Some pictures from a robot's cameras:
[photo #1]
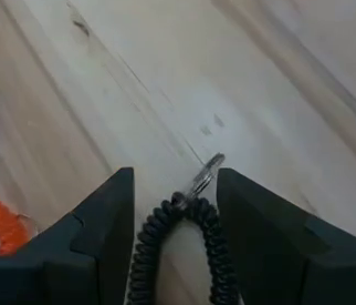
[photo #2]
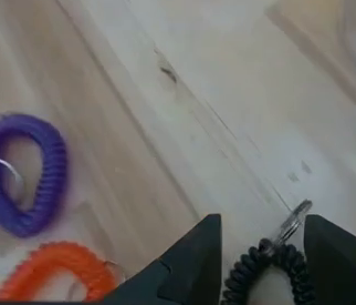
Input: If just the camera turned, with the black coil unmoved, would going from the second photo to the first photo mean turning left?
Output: No.
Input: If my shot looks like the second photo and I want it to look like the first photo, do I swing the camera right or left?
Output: Right.
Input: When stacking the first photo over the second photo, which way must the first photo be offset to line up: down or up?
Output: Down.
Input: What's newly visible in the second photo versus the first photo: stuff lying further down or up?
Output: Up.
